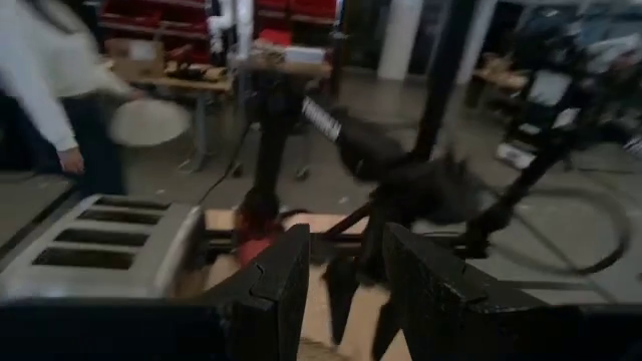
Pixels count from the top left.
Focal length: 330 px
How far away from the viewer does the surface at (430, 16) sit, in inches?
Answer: 227.6 in
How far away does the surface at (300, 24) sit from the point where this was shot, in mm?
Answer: 4378 mm
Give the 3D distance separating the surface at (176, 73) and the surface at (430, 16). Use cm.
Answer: 487.3 cm
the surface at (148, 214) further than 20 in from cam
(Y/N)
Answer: Y
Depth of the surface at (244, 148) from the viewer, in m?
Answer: 3.372 m
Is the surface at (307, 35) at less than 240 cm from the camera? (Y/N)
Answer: N
